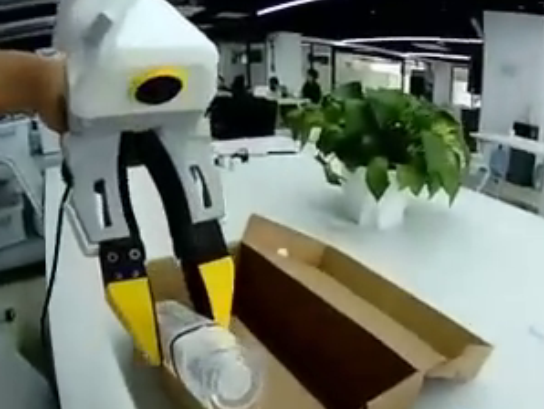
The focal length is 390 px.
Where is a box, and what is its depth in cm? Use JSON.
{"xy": [347, 344], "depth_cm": 33.1}
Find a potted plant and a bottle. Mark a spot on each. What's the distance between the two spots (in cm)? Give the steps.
Potted plant: at (387, 146), depth ≈ 64.9 cm
Bottle: at (205, 353), depth ≈ 15.2 cm
Offset across the image ≈ 37.9 cm
Depth offset = 64.9 - 15.2 = 49.7 cm
Straight-line distance = √(offset across the image² + depth offset²) = √(37.9² + 49.7²) = 62.5 cm
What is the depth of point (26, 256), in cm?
221.1
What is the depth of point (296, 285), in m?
0.39
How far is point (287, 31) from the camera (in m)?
5.55
